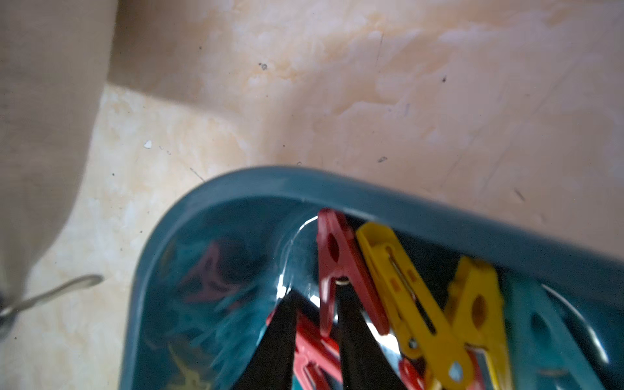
TCP line-up move for the red clothespin @ column 334, row 250 (meters; use signs: + is right and down): (+0.005, -0.023)
